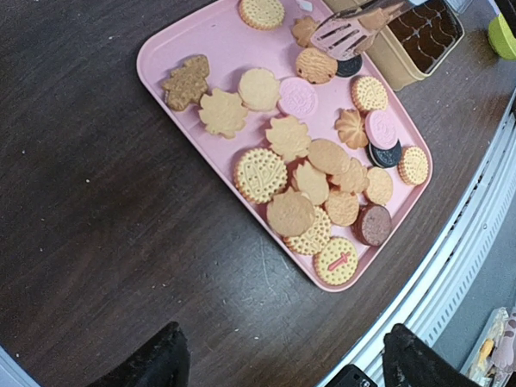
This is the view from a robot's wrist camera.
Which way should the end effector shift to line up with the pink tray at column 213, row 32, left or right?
left
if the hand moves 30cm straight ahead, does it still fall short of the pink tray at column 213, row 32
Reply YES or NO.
NO
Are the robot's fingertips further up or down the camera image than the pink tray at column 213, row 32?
down
